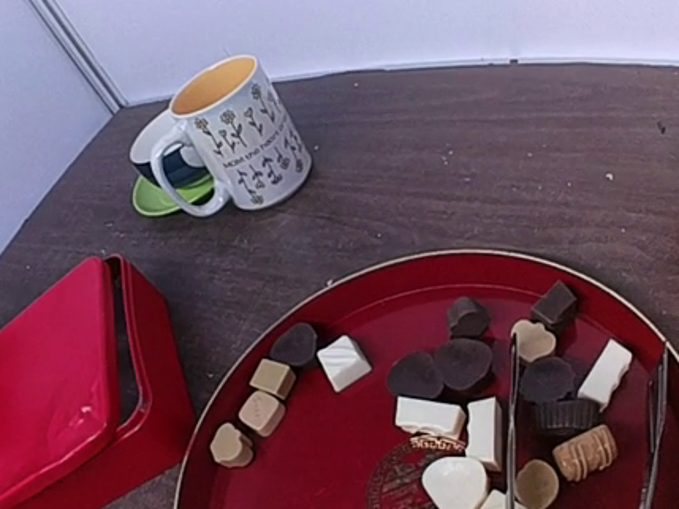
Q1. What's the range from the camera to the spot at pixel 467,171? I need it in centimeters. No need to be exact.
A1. 42 cm.

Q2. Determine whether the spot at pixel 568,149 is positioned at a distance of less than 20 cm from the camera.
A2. no

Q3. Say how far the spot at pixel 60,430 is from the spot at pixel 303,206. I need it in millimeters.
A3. Best guess: 273 mm.

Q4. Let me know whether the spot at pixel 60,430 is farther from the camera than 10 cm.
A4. yes

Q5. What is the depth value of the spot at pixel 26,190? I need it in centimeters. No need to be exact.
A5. The spot at pixel 26,190 sits about 79 cm away.

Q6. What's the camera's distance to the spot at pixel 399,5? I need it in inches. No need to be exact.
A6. Estimated at 21 in.

